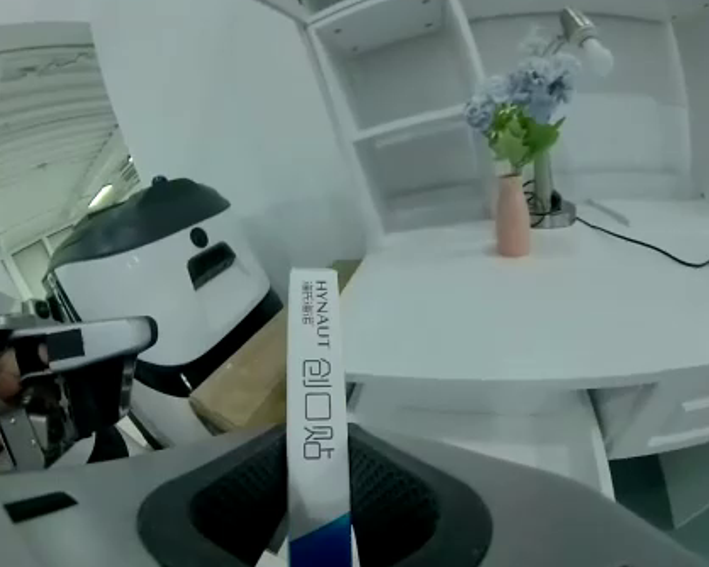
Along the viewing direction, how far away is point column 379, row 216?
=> Maybe 58.2 cm.
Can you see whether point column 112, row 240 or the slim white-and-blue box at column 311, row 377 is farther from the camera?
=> Point column 112, row 240.
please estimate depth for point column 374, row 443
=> The depth is 8.2 cm.
